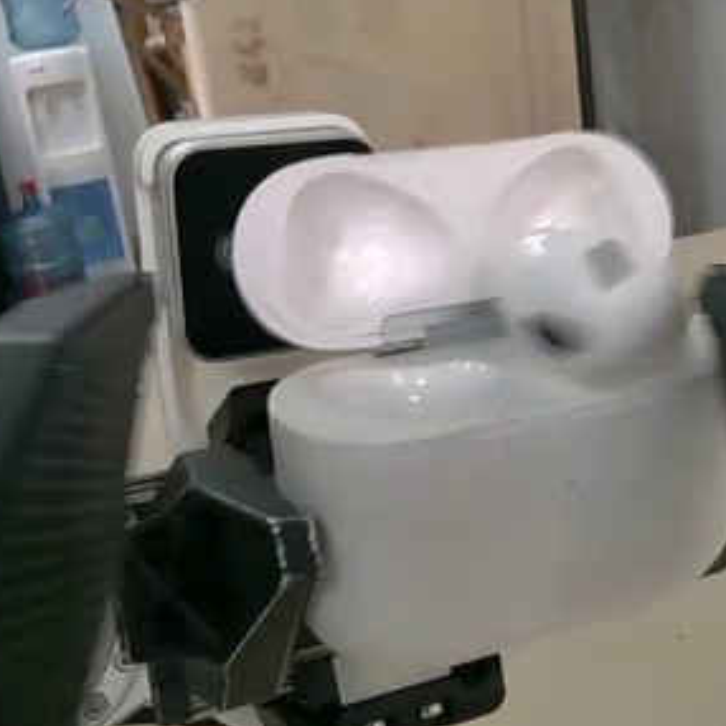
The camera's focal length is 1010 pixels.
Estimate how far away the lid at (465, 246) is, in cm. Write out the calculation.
Real size ~ 5.2 cm
Edges: (234, 246), (668, 246)
Apparent size = 668 - 234 = 434 px
Distance from the camera = focal length * real size / apparent size = 1010 * 5.2 / 434 = 12.1 cm
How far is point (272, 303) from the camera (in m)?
0.12
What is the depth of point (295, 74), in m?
1.05
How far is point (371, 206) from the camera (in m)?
0.12
